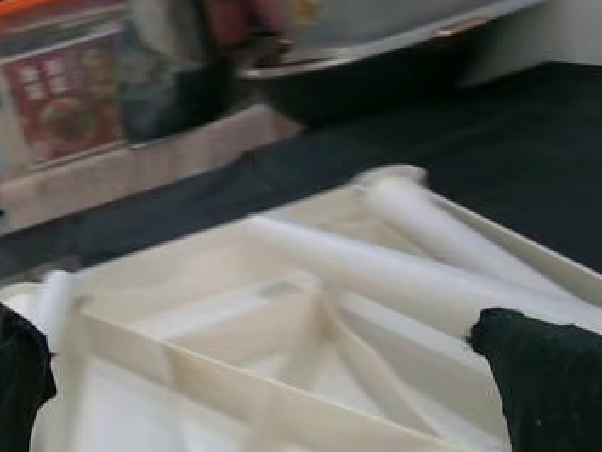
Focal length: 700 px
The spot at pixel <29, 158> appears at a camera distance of 120.9 centimetres.
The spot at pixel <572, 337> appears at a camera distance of 9.1 centimetres.
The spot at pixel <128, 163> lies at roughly 120.3 centimetres from the camera.
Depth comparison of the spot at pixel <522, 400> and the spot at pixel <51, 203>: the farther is the spot at pixel <51, 203>.
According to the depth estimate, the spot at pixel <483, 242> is 43.4 centimetres from the camera.
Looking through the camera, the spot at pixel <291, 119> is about 102.0 centimetres away.
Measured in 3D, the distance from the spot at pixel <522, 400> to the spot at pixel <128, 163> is 116.3 centimetres.
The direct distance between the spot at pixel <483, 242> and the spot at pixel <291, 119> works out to 62.0 centimetres.
